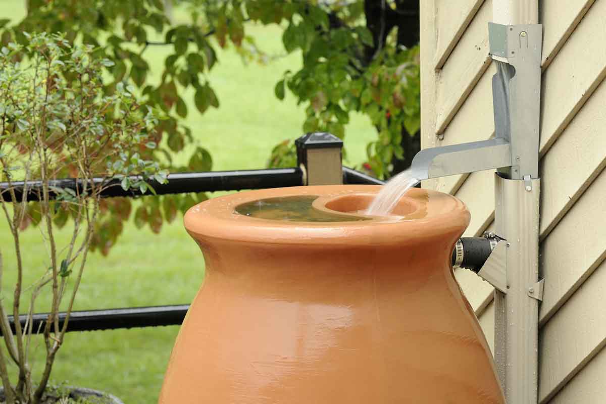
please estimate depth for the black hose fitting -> around 211 centimeters
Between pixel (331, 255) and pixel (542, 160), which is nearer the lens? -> pixel (331, 255)
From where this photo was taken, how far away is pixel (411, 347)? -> around 187 centimeters
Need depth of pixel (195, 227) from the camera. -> around 196 centimeters
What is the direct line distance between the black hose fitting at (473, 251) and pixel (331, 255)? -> around 37 centimeters
